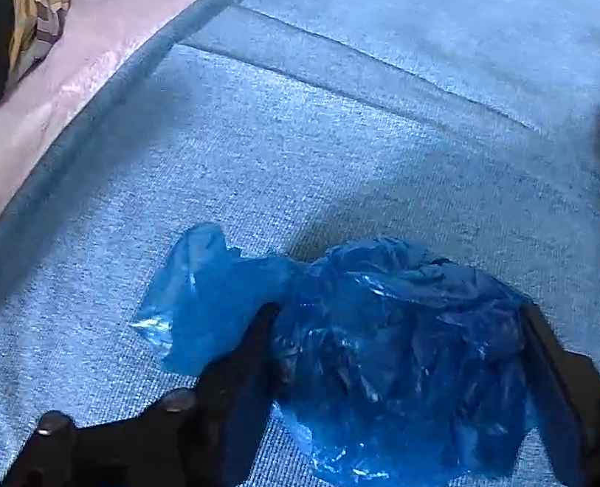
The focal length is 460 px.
Is the camera more than 420 millimetres away from the blue blanket seen at <397, 60>?
no
How far off is the spot at <171, 187> from whoever took this picture (millimetres)? Leave out the unit.
190
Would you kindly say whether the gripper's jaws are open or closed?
Open, with plastic between them.
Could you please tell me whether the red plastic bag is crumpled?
It's crumpled, but blue, not red.
The blue plastic bag seen at <390, 355> — depth (millimetres)? Leave out the unit.
96
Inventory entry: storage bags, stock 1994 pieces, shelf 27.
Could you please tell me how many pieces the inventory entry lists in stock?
The entry lists 1994 pieces in stock.
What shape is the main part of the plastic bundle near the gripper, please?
A roughly rounded lump.
Is the separation between the spot at <249, 91> and the camera under 300 millimetres?
yes
